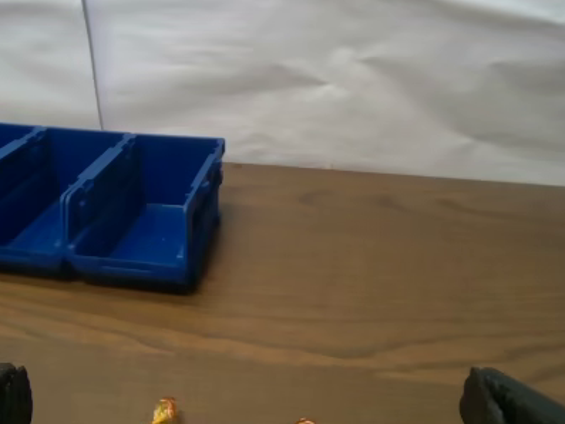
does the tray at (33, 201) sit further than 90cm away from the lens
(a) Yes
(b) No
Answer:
(b) No
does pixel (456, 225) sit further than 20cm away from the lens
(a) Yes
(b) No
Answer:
(a) Yes
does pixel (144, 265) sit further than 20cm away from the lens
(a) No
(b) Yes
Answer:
(b) Yes
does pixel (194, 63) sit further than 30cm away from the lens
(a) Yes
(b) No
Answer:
(a) Yes
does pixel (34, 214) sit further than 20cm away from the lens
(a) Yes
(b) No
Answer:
(a) Yes
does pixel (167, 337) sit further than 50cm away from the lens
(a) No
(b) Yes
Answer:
(a) No
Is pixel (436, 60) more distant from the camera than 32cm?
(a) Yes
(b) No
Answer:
(a) Yes
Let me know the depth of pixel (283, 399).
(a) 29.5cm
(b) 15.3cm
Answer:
(a) 29.5cm
